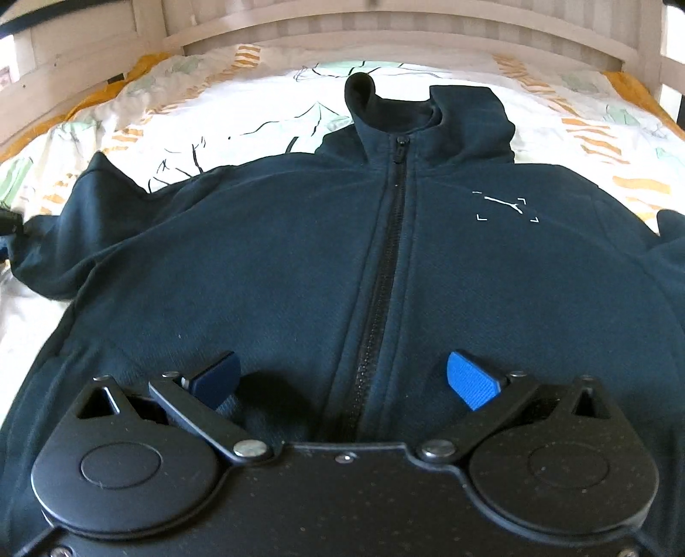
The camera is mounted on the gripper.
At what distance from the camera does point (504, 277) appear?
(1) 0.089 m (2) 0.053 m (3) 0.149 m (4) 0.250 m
3
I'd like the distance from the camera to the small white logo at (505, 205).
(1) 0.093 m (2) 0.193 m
2
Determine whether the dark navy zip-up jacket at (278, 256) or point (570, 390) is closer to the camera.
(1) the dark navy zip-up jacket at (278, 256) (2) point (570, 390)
2
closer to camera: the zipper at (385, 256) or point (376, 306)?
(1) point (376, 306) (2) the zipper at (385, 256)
1
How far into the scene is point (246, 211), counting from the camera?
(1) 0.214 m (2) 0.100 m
1
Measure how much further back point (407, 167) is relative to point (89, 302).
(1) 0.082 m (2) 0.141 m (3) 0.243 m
1
